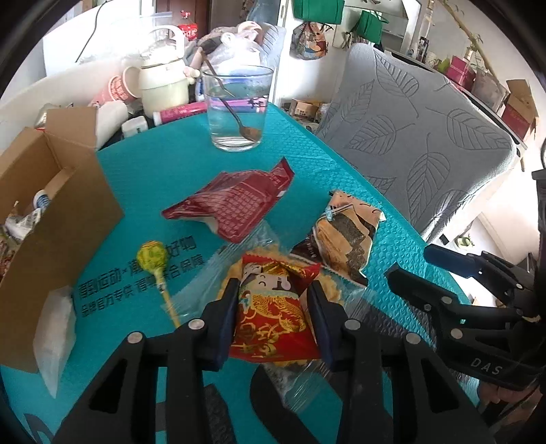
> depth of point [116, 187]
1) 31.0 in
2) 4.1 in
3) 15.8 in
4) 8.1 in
4)
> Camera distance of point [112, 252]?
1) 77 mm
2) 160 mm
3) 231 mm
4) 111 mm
2)
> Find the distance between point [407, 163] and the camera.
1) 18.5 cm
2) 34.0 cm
2)
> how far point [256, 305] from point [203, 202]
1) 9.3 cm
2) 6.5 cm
1)
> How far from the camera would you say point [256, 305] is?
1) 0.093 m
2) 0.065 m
1)
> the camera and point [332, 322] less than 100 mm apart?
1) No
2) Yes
2)
